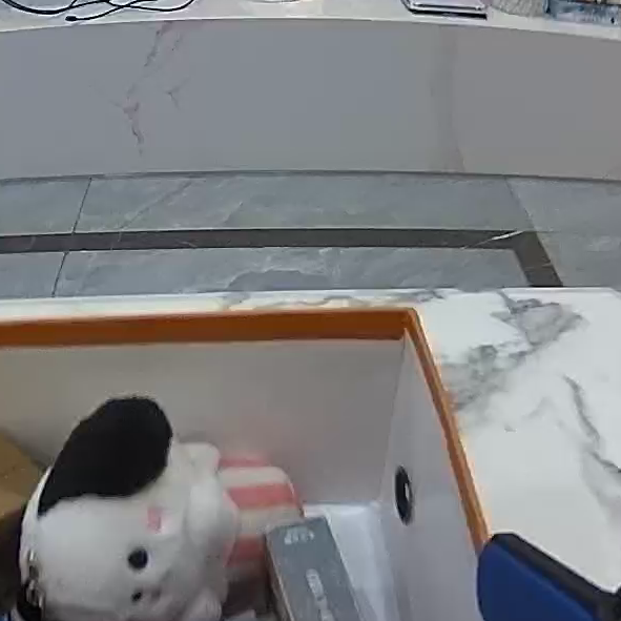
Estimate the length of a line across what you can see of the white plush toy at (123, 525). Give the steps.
Real span ~ 8.1 cm
Edges: (45, 476), (227, 590)
Apparent span = sqrt((227 - 45)**2 + (590 - 476)**2) = 215 px
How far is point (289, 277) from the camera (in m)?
1.209
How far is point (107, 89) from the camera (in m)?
1.354
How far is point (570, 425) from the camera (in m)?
0.404
